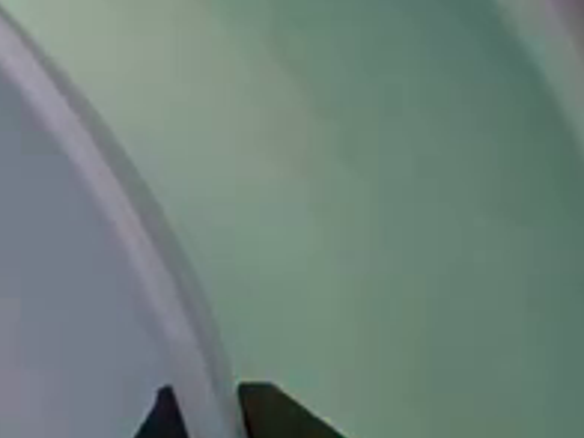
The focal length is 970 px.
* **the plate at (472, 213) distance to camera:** 15.6 cm
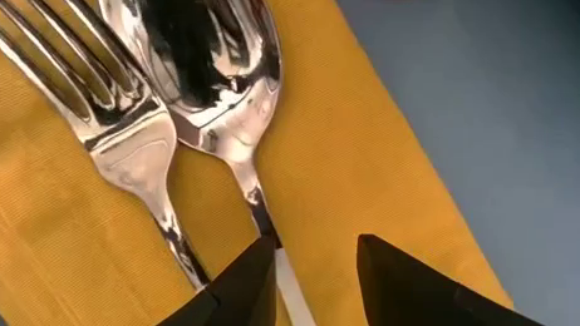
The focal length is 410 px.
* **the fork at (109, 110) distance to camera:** 10.7 cm
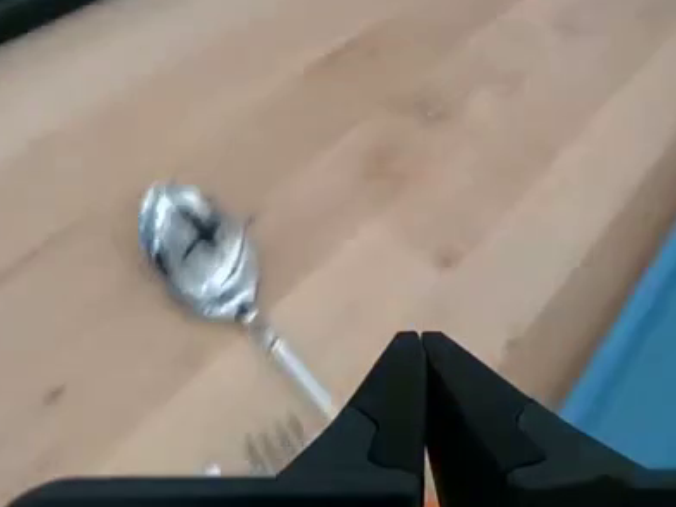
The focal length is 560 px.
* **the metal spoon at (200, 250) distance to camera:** 26.2 cm
